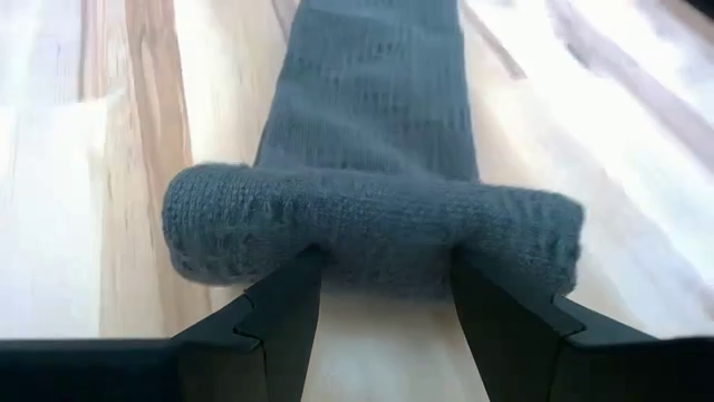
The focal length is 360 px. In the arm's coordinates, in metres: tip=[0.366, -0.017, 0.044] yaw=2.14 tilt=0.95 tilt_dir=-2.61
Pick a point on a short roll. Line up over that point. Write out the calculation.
Short roll: at (374, 239)
Spot straight below the gripper: (391, 264)
Gap right in the image ≈ -0.005 m
Gap up in the image ≈ 0.005 m
Image right, in the arm's axes = (cos(yaw), sin(yaw)) = (cos(2.14), sin(2.14)) = (-0.539, 0.842)
Image up, in the arm's axes = (-sin(yaw), cos(yaw)) = (-0.842, -0.539)
Move = gap right × image right + gap up × image up = -0.005 × (-0.539, 0.842) + 0.005 × (-0.842, -0.539) = (-0.002, -0.007) m
Target = tip + move = (0.366, -0.017) + (-0.002, -0.007) = (0.364, -0.024) m
Distance to move = √((-0.002)² + (-0.007)²) = 0.007 m
Already lined up (within 0.02 m)? 0.007 < 0.02, so yes
